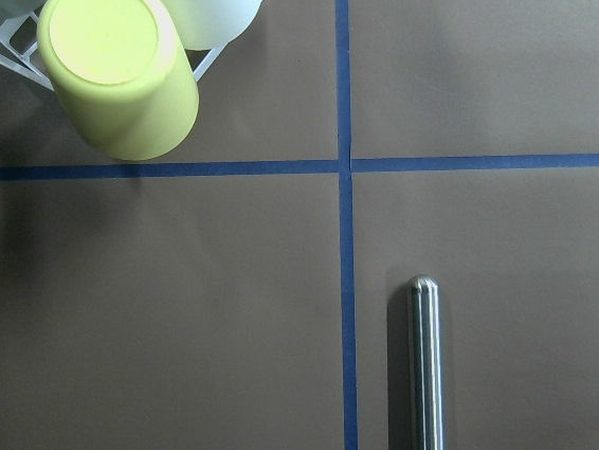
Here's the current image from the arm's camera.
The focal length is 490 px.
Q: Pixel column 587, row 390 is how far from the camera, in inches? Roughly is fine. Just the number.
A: 14
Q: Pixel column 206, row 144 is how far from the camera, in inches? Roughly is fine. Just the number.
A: 14
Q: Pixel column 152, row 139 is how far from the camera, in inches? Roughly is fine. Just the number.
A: 10
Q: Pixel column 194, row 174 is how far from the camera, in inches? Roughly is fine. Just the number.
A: 14
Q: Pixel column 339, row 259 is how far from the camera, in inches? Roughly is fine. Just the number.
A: 14
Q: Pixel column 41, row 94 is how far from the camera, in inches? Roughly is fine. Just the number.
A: 14
